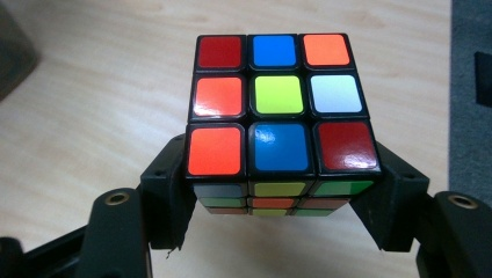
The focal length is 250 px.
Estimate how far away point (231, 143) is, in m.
0.067
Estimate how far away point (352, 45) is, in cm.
23.3
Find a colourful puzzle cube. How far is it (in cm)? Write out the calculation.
Pixel: (279, 110)
Edges: (188, 124), (369, 124)
Span in pixels = 369 − 188 = 181 px
Real span ≈ 5.0 cm
Depth = focal length × real span / span in pixels = 250 × 5.0 / 181 = 6.9 cm
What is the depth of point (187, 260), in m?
0.145
